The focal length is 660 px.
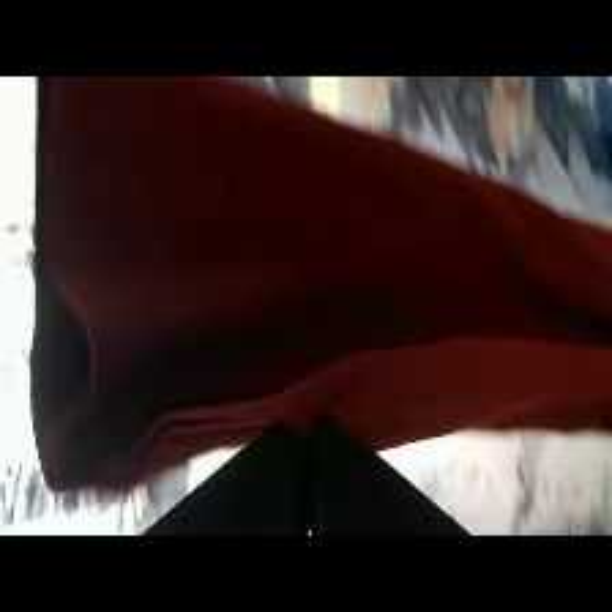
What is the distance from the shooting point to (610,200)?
62.0 centimetres

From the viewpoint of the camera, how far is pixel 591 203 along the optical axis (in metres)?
0.596

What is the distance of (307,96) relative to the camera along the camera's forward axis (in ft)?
1.231

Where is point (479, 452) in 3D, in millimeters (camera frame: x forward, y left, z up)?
(469, -138, -96)

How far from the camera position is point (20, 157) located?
0.878 feet

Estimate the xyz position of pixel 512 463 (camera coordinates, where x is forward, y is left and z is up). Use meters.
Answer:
(0.497, -0.172, -0.110)

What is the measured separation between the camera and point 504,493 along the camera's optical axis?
1.606 ft

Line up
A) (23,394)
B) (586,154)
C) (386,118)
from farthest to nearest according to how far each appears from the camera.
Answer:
1. (586,154)
2. (386,118)
3. (23,394)

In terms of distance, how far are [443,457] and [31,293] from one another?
293 millimetres

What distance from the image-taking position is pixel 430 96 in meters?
0.449

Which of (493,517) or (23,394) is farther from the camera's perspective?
(493,517)

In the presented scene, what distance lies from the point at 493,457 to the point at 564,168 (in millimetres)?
261

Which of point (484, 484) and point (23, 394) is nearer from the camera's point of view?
point (23, 394)

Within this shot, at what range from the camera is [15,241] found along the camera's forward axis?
26.5 cm

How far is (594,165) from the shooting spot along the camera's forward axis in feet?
1.966

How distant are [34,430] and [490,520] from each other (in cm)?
34.2

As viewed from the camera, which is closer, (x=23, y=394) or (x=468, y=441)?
(x=23, y=394)

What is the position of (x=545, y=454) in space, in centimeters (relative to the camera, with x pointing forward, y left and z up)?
(52.9, -20.9, -11.1)

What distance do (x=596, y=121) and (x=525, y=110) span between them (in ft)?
0.400

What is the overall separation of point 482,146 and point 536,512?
0.946 feet

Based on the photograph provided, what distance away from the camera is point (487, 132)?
0.491 meters

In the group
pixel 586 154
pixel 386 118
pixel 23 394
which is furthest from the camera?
pixel 586 154
